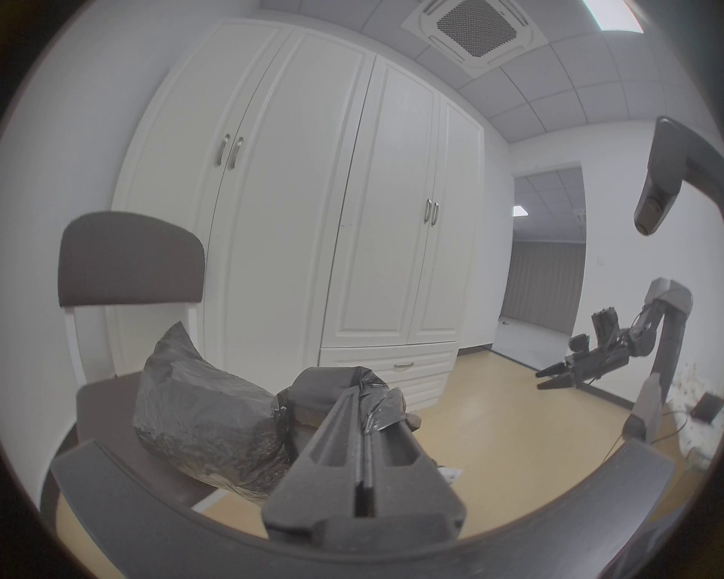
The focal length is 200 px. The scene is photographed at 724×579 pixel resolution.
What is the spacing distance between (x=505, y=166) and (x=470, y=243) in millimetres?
2144

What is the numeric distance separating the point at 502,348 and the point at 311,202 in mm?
3083

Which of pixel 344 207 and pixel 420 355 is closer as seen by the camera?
pixel 344 207

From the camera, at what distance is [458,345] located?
102.1cm

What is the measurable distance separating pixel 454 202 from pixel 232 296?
1016 millimetres

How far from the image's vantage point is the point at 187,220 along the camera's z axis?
0.44 meters

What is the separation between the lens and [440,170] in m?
0.79

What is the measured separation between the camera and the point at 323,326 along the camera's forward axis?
0.68m

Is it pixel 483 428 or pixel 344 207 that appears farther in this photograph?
pixel 483 428

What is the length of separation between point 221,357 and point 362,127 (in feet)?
3.16

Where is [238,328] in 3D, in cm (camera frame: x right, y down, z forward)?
(-39.5, 12.4, 56.0)

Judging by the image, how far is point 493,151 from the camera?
5.883 feet

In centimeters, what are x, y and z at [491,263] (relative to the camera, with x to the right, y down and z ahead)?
(149.6, -30.9, 199.9)

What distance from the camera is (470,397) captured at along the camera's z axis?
117.8 cm

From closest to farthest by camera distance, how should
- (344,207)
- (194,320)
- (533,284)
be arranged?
(194,320) → (344,207) → (533,284)

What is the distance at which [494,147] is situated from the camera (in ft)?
5.92

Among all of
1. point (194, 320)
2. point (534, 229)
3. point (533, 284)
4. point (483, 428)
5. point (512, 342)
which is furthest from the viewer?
point (533, 284)

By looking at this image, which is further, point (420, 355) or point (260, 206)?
point (420, 355)

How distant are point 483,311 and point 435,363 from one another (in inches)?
60.32

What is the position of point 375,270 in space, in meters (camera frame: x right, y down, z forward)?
(0.053, -0.074, 0.734)

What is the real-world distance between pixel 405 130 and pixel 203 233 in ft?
2.83

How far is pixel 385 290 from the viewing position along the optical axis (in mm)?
770

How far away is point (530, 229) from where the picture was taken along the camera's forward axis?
4.47 metres
